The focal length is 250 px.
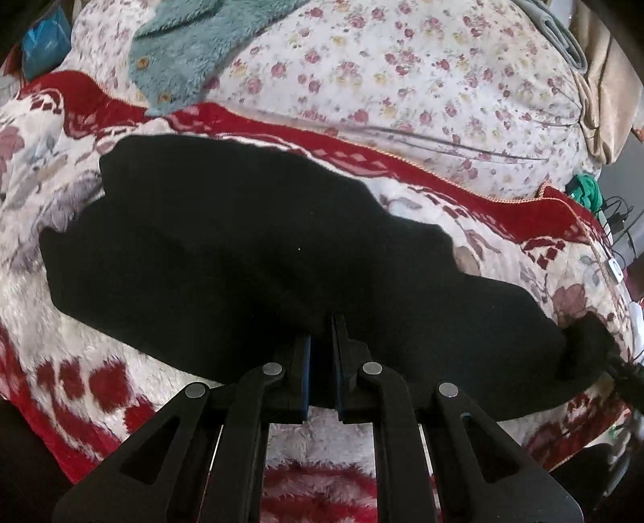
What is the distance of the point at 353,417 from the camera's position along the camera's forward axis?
6.4 centimetres

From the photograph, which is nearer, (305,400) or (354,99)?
(305,400)

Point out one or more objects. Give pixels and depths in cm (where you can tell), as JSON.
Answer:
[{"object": "floral sheet", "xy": [402, 81], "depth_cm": 32.5}, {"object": "teal fleece garment", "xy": [181, 60]}, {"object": "red-and-white fleece blanket", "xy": [81, 362]}]

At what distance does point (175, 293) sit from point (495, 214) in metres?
0.518

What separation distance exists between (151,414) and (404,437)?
0.128 metres

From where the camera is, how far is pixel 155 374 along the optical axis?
0.352 feet

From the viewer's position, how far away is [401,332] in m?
0.131

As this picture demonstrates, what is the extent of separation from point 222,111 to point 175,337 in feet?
1.220

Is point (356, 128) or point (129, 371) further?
point (356, 128)

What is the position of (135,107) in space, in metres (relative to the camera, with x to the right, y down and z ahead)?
(-0.350, -0.300, 0.304)

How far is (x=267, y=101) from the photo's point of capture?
0.341 m

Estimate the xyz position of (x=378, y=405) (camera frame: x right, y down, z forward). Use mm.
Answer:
(17, 41, 62)

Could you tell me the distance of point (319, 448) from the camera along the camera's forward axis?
0.363 ft

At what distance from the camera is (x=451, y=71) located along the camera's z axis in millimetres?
319

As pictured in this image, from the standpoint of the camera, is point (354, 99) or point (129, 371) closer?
point (129, 371)

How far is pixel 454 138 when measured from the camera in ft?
1.179

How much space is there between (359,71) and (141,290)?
42.7 cm

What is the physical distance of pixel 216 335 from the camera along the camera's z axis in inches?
4.49
